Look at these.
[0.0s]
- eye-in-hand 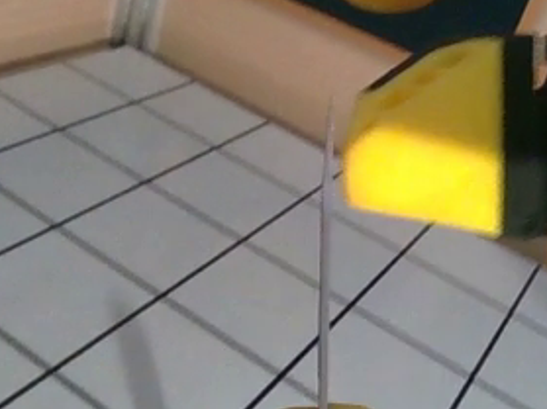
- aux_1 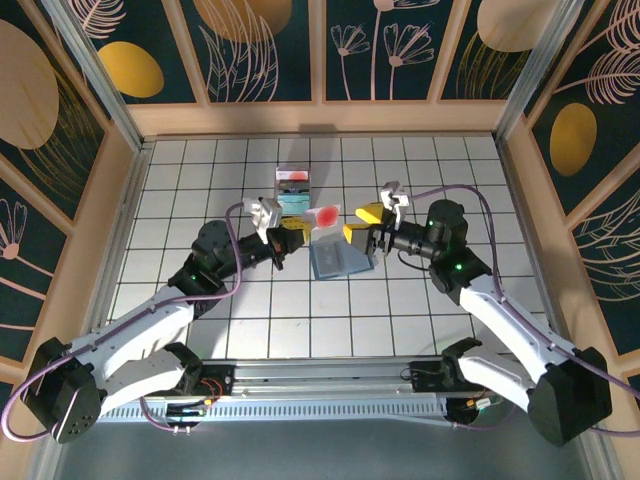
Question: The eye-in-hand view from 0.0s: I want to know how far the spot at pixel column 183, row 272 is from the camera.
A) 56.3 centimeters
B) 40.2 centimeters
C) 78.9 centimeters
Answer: A) 56.3 centimeters

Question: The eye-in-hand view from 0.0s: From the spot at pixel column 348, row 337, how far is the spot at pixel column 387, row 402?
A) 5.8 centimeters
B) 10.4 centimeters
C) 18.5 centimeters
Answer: A) 5.8 centimeters

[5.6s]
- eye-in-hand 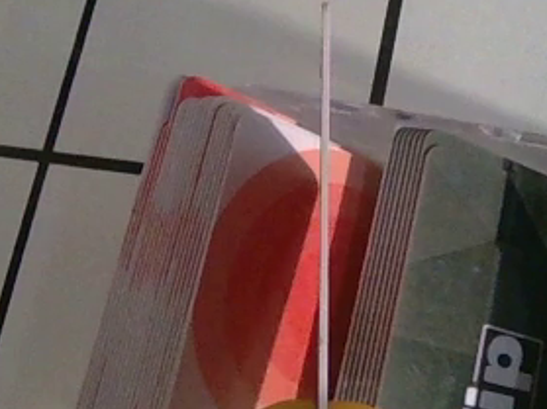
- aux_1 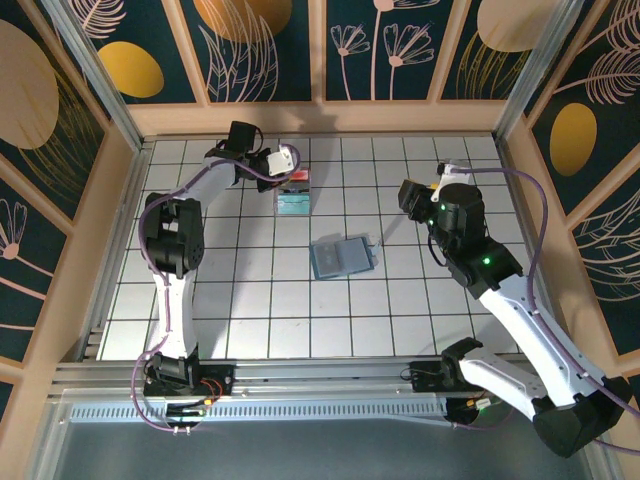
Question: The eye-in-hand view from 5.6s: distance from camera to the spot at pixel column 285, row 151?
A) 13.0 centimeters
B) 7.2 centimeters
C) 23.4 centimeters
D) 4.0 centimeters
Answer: A) 13.0 centimeters

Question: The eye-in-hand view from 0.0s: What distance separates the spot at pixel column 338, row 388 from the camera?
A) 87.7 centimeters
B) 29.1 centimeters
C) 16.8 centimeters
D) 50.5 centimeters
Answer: D) 50.5 centimeters

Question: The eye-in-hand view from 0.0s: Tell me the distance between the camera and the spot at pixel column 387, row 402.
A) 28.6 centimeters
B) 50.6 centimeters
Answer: B) 50.6 centimeters

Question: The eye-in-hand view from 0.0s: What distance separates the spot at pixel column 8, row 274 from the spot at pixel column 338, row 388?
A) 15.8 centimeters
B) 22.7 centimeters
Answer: B) 22.7 centimeters

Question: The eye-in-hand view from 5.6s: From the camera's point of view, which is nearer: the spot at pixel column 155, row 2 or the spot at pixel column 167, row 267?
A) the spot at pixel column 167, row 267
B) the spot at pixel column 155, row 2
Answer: A) the spot at pixel column 167, row 267

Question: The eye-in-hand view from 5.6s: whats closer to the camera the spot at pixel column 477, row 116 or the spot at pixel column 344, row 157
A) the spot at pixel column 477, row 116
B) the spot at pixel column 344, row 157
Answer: B) the spot at pixel column 344, row 157

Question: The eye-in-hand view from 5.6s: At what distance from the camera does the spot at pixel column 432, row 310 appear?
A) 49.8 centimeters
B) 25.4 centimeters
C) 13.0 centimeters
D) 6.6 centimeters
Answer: C) 13.0 centimeters

